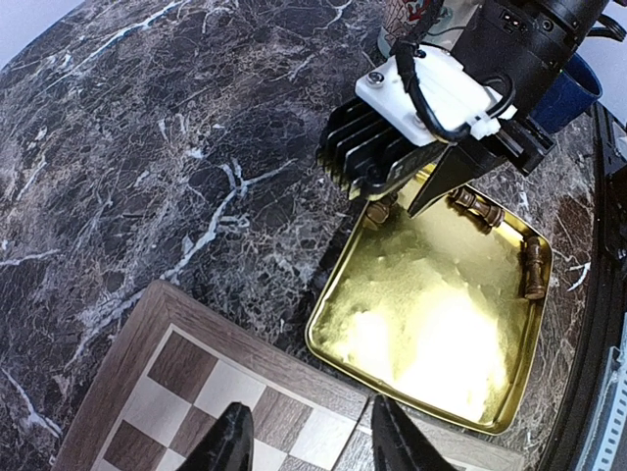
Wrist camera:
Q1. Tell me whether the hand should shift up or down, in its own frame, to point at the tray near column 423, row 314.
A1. down

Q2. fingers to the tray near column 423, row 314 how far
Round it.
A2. approx 6 in

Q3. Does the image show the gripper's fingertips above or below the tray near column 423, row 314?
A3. below

